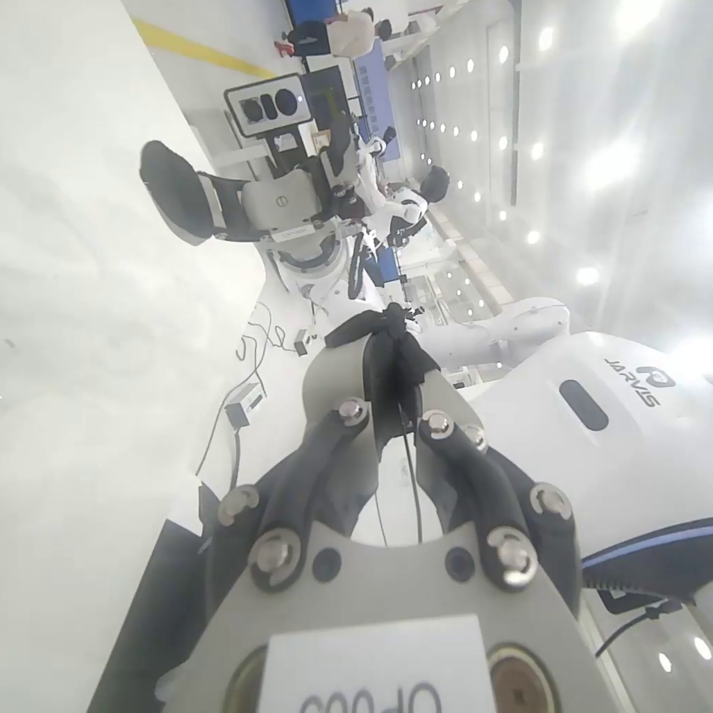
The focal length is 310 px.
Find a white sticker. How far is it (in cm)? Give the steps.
Pixel: (420, 666)
Endpoints: (266, 664), (487, 664)
Apparent span = 487 − 266 = 221 px
Actual span ≈ 3.3 cm
Distance from the camera = focal length × actual span ÷ apparent span = 310 × 3.3 ÷ 221 = 4.6 cm
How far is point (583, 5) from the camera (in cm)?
366.0
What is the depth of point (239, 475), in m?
1.548
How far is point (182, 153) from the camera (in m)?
0.533
